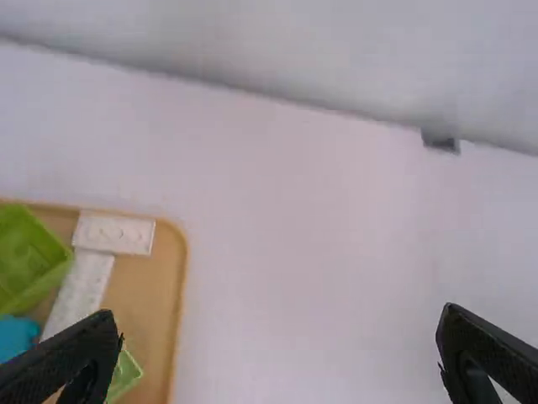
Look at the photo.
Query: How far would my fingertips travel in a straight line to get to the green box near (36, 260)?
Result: The distance from the fingertips to the green box near (36, 260) is 9.8 in.
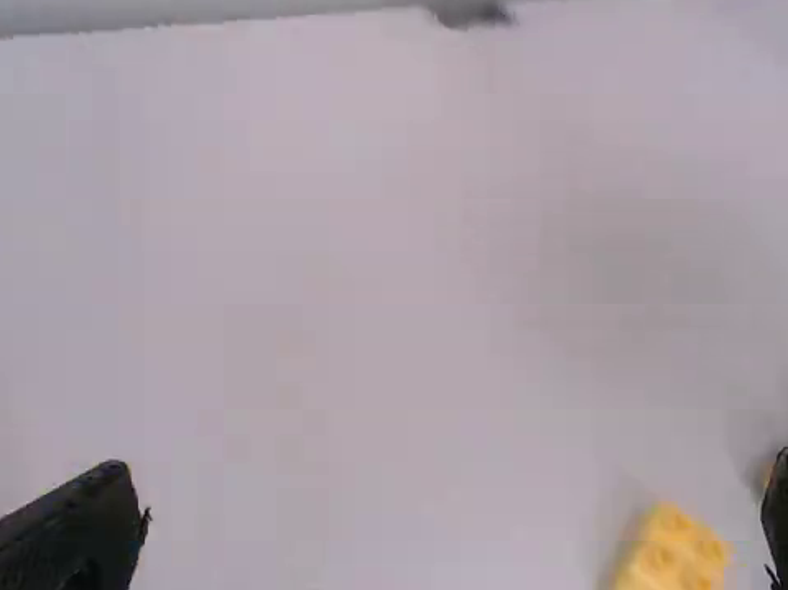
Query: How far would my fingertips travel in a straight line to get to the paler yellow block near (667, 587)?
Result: The distance from the fingertips to the paler yellow block near (667, 587) is 7.4 in.
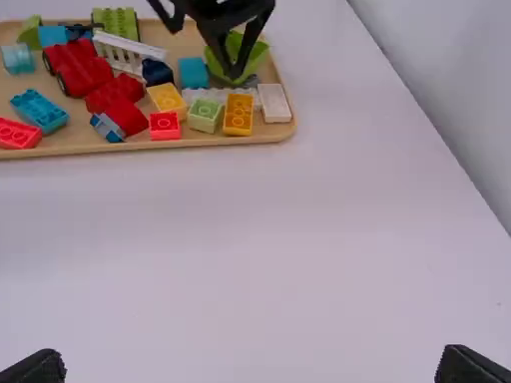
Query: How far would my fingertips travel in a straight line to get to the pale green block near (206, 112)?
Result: The distance from the fingertips to the pale green block near (206, 112) is 15.7 in.
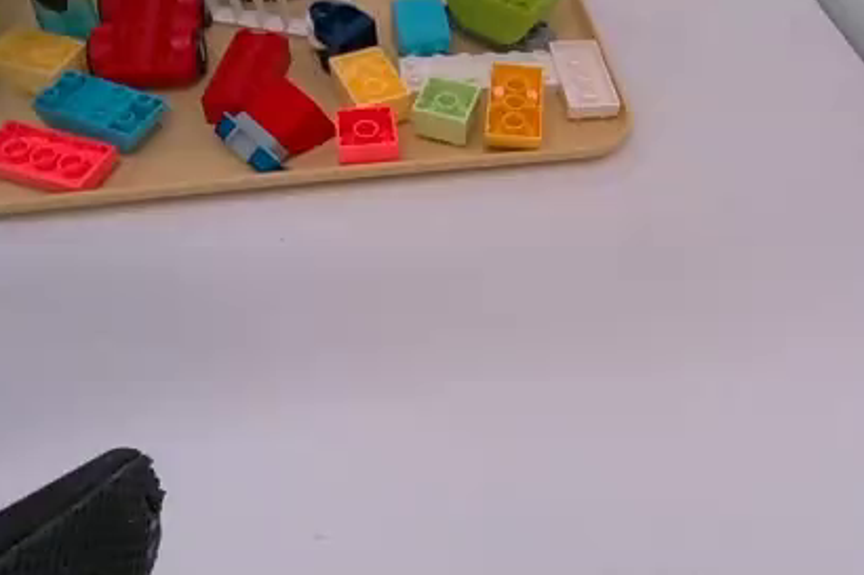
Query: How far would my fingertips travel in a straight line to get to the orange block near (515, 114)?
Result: The distance from the fingertips to the orange block near (515, 114) is 15.2 in.
